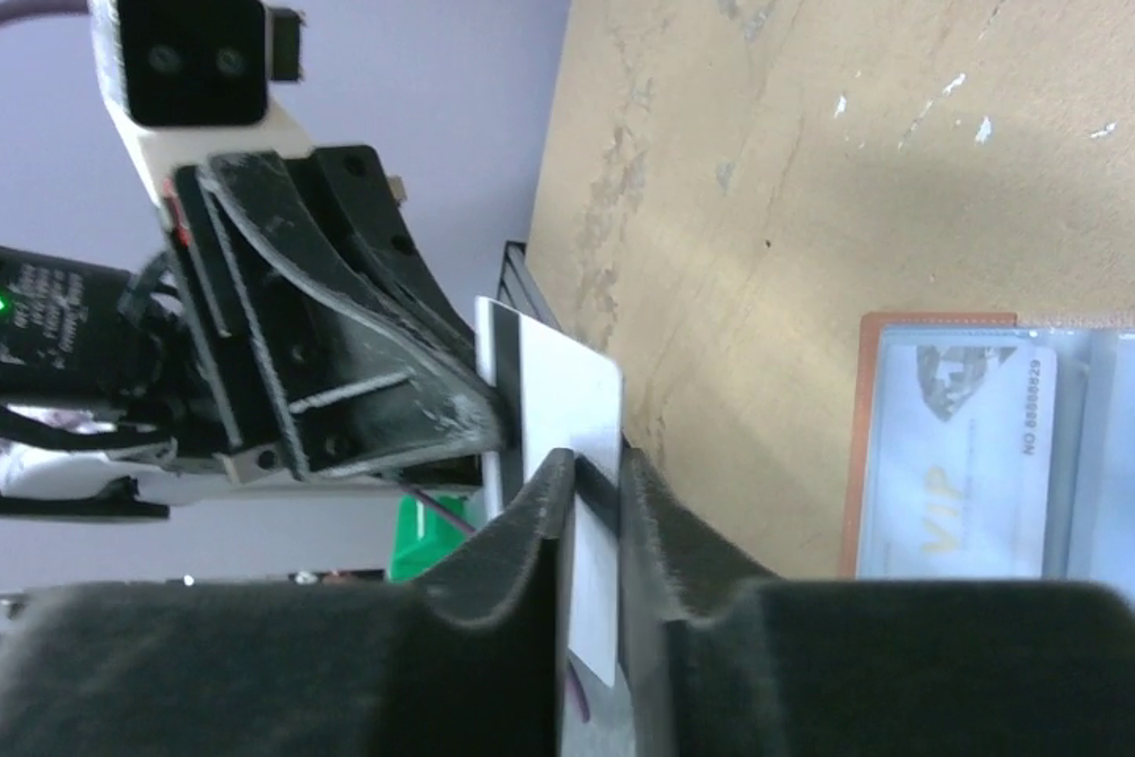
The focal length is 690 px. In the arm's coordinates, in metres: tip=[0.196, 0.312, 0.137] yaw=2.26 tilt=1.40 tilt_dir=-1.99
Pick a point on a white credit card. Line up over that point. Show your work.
White credit card: at (965, 398)
Spot straight below the gripper: (977, 469)
Gap right in the image ≈ -0.001 m
Gap up in the image ≈ 0.020 m
Image right, in the arm's axes = (cos(yaw), sin(yaw)) = (cos(2.26), sin(2.26)) = (-0.636, 0.772)
Image up, in the arm's axes = (-sin(yaw), cos(yaw)) = (-0.772, -0.636)
Move = gap right · image right + gap up · image up = -0.001 · (-0.636, 0.772) + 0.020 · (-0.772, -0.636) = (-0.015, -0.013) m
New position = tip + move = (0.196, 0.312) + (-0.015, -0.013) = (0.181, 0.299) m
Distance to move = √((-0.015)² + (-0.013)²) = 0.01985 m
Already lined up (within 0.02 m)? 0.01985 < 0.02, so yes
